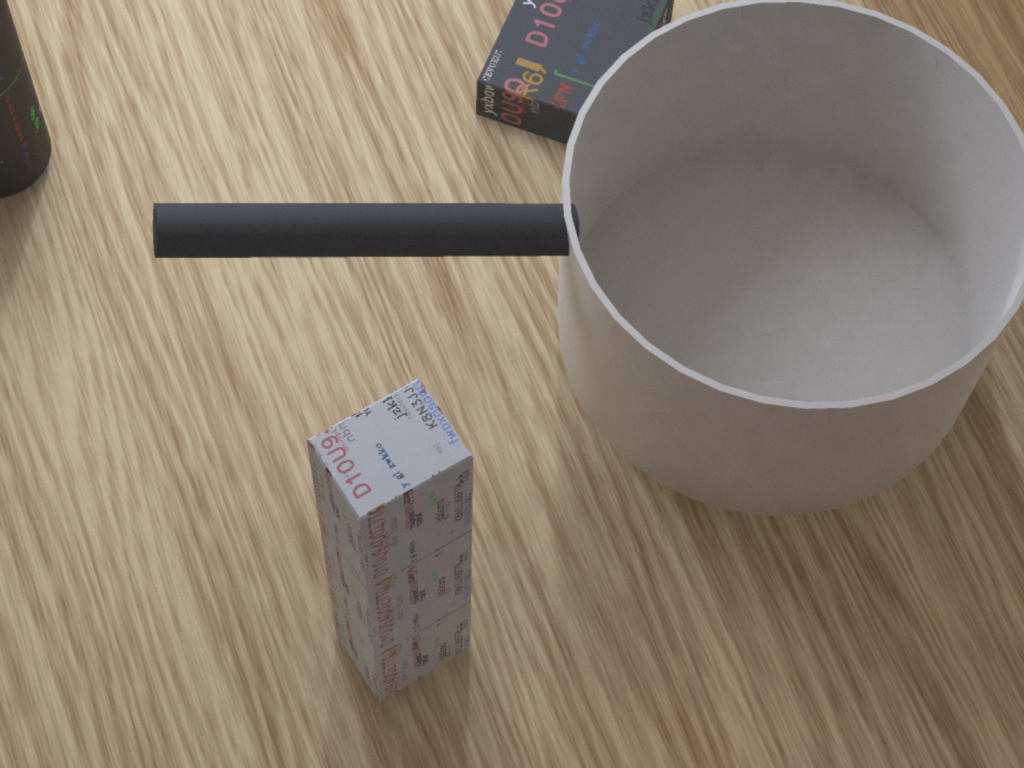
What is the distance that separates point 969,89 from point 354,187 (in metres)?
0.291

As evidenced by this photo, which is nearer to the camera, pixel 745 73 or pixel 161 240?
pixel 161 240

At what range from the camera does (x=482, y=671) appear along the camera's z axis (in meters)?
0.900

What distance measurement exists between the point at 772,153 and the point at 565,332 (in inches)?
6.06

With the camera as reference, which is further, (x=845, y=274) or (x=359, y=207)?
(x=845, y=274)

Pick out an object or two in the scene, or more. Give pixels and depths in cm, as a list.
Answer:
- pot (743, 249): 99.1 cm

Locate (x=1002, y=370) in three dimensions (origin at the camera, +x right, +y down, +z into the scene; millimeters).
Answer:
(226, -6, 971)

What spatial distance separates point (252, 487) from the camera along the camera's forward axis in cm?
93.6

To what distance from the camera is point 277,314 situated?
0.975 meters

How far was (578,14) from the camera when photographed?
101.9cm

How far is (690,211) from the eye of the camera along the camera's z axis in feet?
3.281

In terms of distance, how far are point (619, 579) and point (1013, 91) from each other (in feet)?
4.243

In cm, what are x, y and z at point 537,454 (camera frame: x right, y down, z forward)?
(1.1, 3.2, 94.6)

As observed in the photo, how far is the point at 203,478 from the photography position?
0.937 m

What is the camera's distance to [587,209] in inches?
38.23

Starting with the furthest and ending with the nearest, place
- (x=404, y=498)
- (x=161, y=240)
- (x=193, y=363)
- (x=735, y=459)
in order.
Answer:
(x=193, y=363) > (x=735, y=459) > (x=161, y=240) > (x=404, y=498)

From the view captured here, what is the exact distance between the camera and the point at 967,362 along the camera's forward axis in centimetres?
84.2

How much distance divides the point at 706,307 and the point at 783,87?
10.7cm
